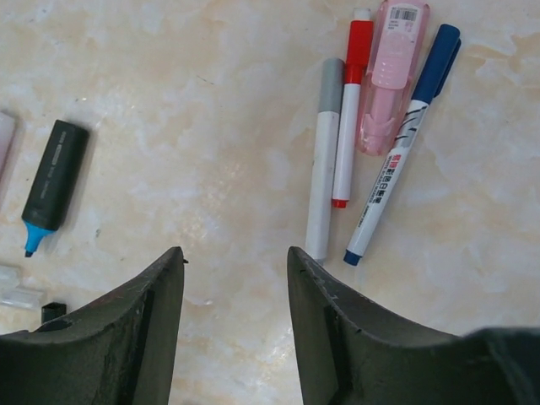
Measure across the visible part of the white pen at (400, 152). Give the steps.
True size ≈ 14.1 cm
Opposite edges: (353, 265), (454, 27)
Size in the image = √((454 - 353)² + (265 - 27)²) = 259 px
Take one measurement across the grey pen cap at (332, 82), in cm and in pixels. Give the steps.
True size ≈ 3.1 cm
Opposite edges: (329, 111), (335, 57)
Size in the image = √((335 - 329)² + (111 - 57)²) = 54 px
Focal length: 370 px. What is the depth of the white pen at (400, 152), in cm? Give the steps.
Distance from the camera = focal length × true size / size in the image = 370 × 14.1 / 259 = 20.1 cm
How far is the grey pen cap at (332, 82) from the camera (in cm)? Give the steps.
Distance from the camera = focal length × true size / size in the image = 370 × 3.1 / 54 = 21.2 cm
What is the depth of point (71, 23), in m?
0.248
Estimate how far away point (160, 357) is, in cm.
10.2
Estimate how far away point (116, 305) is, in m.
0.088
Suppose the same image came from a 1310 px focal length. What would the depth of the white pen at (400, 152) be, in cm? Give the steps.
Distance from the camera = focal length × true size / size in the image = 1310 × 14.1 / 259 = 71.3 cm
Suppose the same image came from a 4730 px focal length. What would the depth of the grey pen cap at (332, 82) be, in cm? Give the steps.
Distance from the camera = focal length × true size / size in the image = 4730 × 3.1 / 54 = 271.5 cm
